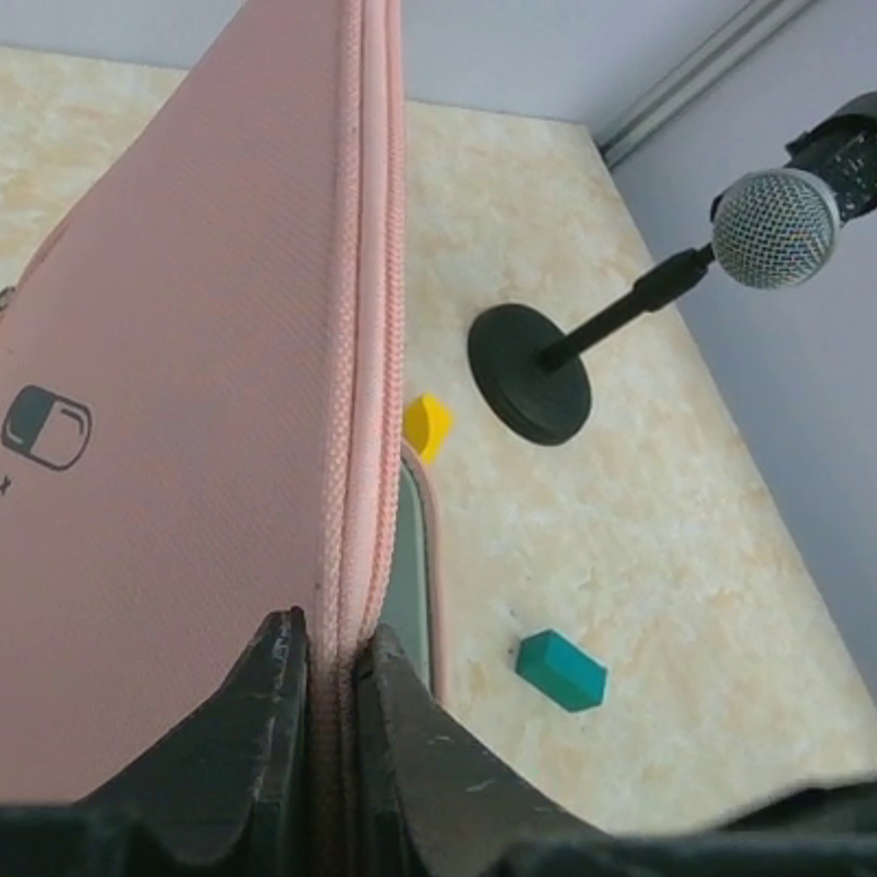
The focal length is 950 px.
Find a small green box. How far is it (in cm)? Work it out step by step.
Position in the image: (567, 676)
Edges: (522, 642), (599, 700)
Apparent size = sqrt((599 - 522)**2 + (700 - 642)**2) = 96 px
Real size ~ 5.7 cm
Depth = focal length * real size / apparent size = 950 * 5.7 / 96 = 56.4 cm
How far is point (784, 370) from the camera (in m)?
0.857
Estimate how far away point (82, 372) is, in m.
0.203
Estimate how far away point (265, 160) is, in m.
0.183
